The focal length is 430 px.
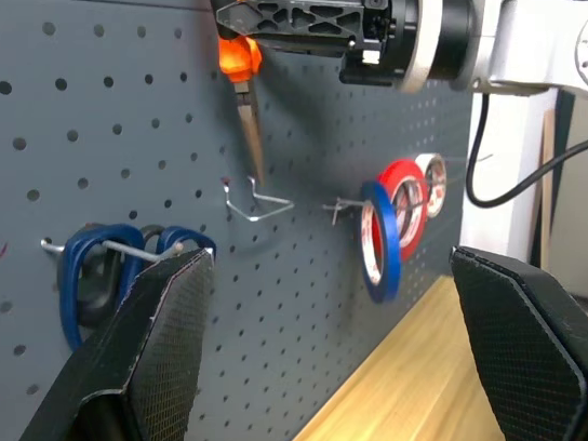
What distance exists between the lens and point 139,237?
0.786ft

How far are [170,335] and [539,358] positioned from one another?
0.06 meters

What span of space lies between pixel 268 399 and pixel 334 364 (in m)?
0.11

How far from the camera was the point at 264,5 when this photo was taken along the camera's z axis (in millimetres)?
228

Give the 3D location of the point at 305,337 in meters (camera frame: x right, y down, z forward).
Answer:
(0.012, 0.122, 0.440)

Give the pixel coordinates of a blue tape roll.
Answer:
[378,241]

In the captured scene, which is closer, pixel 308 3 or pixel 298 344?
pixel 308 3

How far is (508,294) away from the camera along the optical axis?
78 mm

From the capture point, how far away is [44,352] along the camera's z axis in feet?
0.73

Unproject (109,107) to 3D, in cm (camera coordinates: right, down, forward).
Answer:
(-9.9, -6.1, 22.7)

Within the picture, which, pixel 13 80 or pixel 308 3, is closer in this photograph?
pixel 13 80

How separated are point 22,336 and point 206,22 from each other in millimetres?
209

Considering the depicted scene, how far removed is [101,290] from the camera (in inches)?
8.99

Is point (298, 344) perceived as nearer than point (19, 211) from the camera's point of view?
No

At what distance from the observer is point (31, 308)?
8.39 inches

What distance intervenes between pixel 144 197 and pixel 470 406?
15.69 inches

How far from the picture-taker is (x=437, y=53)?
256mm

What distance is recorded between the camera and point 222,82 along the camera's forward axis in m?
0.28
